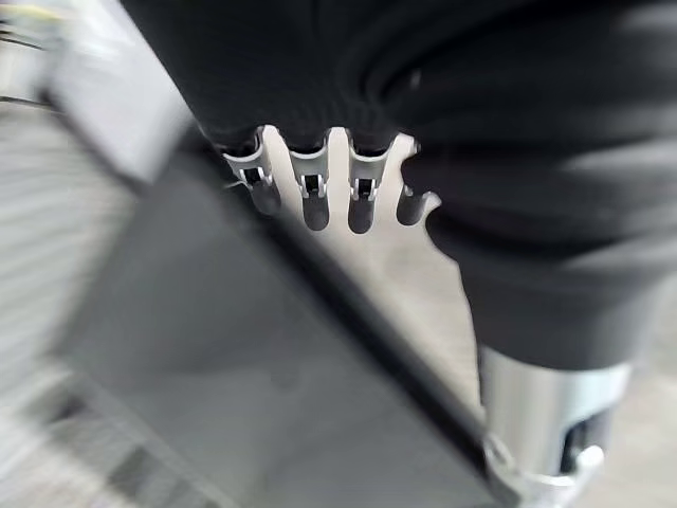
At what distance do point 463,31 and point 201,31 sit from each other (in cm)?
3.9

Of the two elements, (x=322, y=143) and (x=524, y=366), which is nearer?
(x=524, y=366)

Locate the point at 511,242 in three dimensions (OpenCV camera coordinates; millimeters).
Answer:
(28, -5, 55)

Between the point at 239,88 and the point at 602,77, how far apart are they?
56 mm

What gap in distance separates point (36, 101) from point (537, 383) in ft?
3.717

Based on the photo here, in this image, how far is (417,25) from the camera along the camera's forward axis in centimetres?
4.0

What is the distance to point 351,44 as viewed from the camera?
46 millimetres

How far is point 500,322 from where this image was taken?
68 millimetres

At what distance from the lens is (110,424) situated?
0.569 m

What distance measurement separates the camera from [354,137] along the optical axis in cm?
10.4

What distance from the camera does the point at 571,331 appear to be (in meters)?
0.056

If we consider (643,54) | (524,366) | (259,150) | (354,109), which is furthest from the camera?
(259,150)

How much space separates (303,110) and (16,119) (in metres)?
1.063

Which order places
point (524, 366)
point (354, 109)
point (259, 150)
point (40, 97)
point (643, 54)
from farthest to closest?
point (40, 97), point (259, 150), point (524, 366), point (354, 109), point (643, 54)

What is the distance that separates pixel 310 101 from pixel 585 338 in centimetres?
7.3

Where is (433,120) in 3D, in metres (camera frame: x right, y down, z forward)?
(0.013, -0.023, 0.050)

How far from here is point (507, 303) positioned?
0.063 m

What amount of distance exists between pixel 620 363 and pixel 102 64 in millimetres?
973

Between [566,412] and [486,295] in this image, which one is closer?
[486,295]

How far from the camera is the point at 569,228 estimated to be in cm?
4.7

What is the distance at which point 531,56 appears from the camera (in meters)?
0.036

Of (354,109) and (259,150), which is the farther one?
(259,150)

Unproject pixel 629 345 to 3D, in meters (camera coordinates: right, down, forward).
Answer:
(0.053, 0.013, 0.062)
